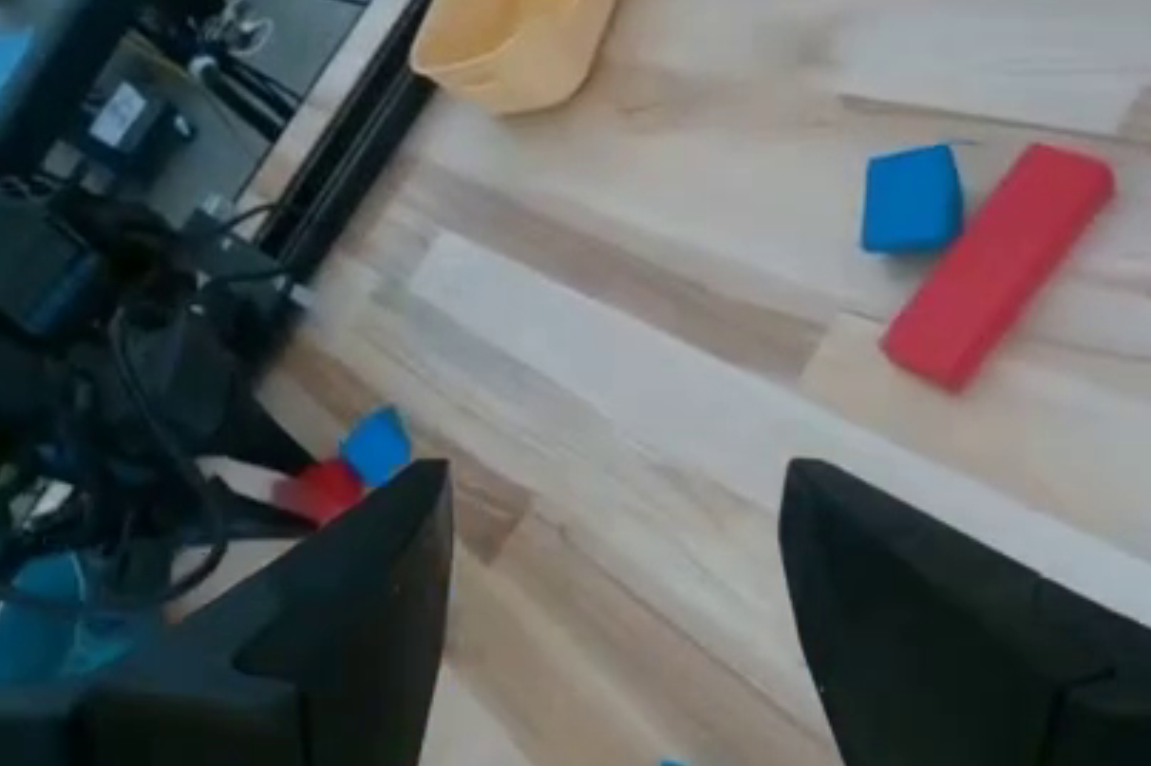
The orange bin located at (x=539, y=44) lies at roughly 50 cm from the camera.
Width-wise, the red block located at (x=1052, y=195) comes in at 3 cm.
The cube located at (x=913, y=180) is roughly 3 cm across.
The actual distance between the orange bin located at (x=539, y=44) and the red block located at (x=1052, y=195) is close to 28 cm.
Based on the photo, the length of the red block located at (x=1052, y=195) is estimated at 9 cm.
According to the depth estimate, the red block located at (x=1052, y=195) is 31 cm from the camera.
